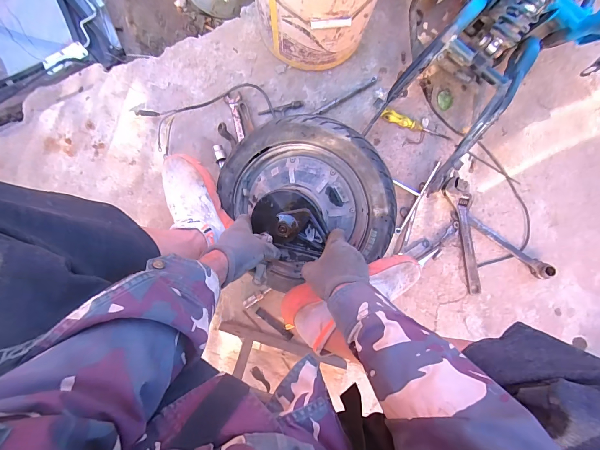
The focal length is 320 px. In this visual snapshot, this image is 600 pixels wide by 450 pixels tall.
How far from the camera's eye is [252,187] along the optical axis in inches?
25.32

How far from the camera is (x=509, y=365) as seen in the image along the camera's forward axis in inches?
15.02

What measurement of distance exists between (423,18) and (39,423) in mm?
1034

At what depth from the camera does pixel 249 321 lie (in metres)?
0.74

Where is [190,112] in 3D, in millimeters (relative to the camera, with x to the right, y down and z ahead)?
(-264, -271, 768)

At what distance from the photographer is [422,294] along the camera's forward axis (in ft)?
2.57

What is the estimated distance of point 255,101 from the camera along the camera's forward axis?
0.79 metres

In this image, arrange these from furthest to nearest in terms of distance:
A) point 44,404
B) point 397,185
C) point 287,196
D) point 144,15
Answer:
point 144,15, point 397,185, point 287,196, point 44,404

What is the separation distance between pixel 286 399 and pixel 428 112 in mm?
749

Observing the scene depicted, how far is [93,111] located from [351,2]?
0.62 metres

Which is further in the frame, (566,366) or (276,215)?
(276,215)

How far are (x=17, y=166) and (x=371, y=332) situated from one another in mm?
852

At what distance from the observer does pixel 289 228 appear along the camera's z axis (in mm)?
536

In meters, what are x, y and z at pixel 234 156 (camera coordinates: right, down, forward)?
(-0.127, -0.131, 0.616)

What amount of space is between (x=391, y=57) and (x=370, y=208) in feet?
1.58

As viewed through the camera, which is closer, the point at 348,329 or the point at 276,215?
the point at 348,329

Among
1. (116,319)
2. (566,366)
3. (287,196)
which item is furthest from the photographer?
(287,196)

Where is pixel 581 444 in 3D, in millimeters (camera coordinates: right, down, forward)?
(260, 202, 294)

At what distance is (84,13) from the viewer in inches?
34.18

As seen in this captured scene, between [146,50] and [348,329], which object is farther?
[146,50]

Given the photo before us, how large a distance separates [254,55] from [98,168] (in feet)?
1.52

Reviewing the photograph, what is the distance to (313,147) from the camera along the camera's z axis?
586mm

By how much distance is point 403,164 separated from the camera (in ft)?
2.64
